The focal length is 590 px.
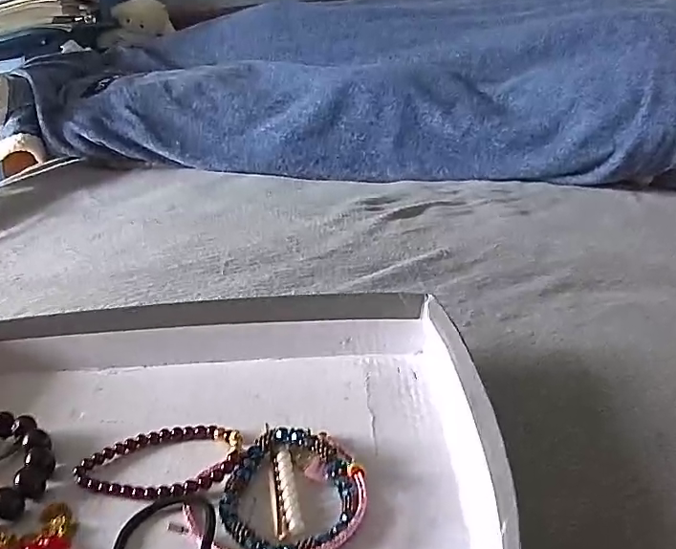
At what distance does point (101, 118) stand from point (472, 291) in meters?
0.79

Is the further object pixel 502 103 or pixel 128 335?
pixel 502 103

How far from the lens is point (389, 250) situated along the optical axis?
507 mm

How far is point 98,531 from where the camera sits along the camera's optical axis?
19.4 cm

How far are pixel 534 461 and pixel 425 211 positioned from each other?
0.42 meters

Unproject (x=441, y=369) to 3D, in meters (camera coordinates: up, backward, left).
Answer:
(-0.042, -0.269, -0.048)

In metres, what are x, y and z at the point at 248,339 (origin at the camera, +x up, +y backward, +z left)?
(-0.035, -0.314, 0.048)

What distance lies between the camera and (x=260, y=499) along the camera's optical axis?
0.21 meters

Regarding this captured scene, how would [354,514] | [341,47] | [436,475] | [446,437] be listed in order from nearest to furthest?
[354,514], [436,475], [446,437], [341,47]

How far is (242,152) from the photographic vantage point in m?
0.95

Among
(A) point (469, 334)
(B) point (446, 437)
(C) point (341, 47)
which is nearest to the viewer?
(B) point (446, 437)

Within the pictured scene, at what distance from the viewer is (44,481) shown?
0.21 metres

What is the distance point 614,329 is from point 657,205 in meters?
0.48

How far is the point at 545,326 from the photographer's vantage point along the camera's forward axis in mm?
373

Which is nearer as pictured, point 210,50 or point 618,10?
point 618,10

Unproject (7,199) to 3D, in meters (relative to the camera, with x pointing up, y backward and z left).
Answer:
(0.126, -0.734, 0.453)

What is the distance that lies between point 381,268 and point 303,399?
210 mm

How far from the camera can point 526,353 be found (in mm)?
336

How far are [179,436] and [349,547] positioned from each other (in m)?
0.10

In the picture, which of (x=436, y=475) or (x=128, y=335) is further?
(x=128, y=335)

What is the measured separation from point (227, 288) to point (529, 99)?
2.215ft

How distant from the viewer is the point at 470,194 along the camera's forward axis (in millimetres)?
738

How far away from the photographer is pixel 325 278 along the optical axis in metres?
0.46
